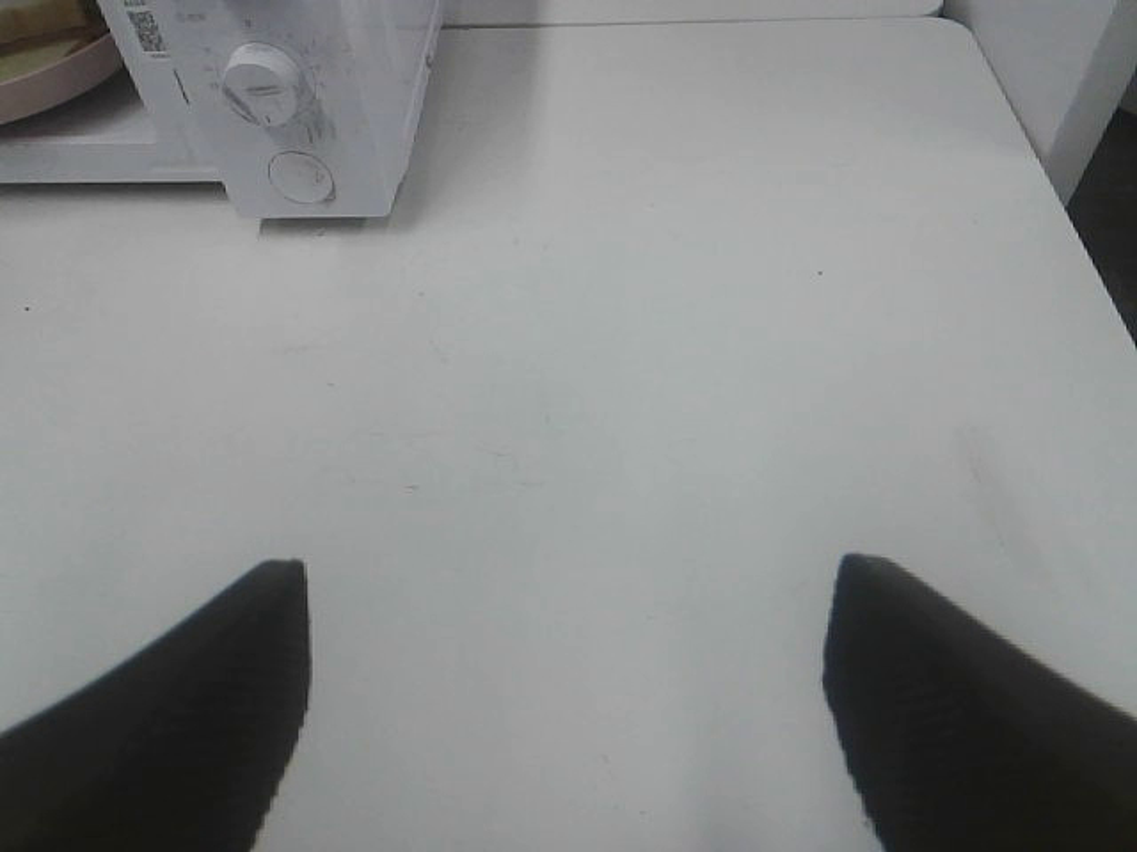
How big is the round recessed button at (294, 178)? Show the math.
Real span ~ 3.4 cm
Edges: (270, 178), (331, 178)
Span in the image = 331 - 270 = 61 px
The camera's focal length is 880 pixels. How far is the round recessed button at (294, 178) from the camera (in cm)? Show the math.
Depth = focal length * real span / span in the image = 880 * 3.4 / 61 = 49.0 cm
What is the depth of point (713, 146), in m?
0.584
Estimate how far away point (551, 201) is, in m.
0.555
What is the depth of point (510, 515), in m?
0.410
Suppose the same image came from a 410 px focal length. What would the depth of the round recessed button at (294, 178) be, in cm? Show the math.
Depth = focal length * real span / span in the image = 410 * 3.4 / 61 = 22.9 cm
